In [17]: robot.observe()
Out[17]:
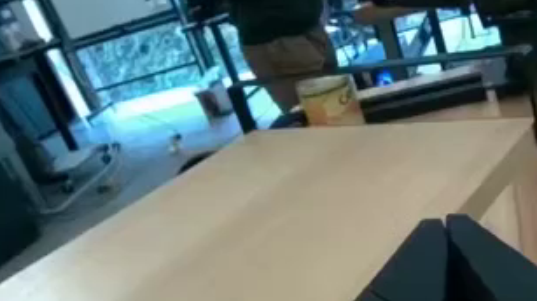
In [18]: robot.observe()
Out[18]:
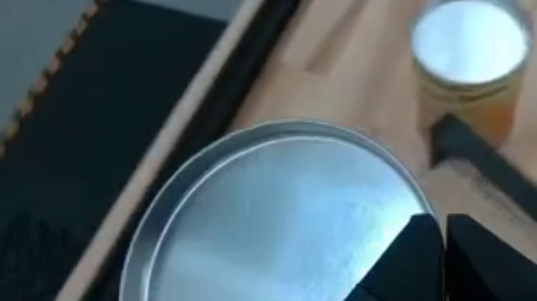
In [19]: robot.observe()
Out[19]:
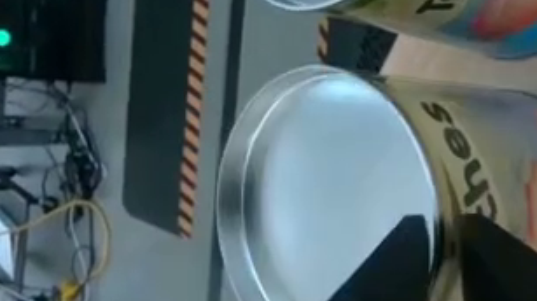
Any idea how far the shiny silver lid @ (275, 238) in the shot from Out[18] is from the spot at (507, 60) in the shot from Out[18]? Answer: 8.5 inches
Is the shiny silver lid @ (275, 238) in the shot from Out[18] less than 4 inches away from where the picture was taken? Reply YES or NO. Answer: NO
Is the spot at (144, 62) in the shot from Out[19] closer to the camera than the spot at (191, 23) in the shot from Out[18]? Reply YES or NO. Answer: NO
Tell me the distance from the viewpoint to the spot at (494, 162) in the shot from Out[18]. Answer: 7.1 inches
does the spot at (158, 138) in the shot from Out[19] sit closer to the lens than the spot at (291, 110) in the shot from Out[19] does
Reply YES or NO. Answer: NO
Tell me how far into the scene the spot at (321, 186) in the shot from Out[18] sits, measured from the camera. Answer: 4.8 inches
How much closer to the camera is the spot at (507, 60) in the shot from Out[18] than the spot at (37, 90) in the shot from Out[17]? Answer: 168.4 inches
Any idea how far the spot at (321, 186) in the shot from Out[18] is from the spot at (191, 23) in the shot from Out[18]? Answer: 59.8 inches
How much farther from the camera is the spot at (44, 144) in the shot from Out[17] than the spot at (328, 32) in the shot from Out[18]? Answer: 167.9 inches
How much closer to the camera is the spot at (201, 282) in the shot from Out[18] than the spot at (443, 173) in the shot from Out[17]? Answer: 3.6 inches
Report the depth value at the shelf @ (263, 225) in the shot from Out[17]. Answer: 9.5 inches
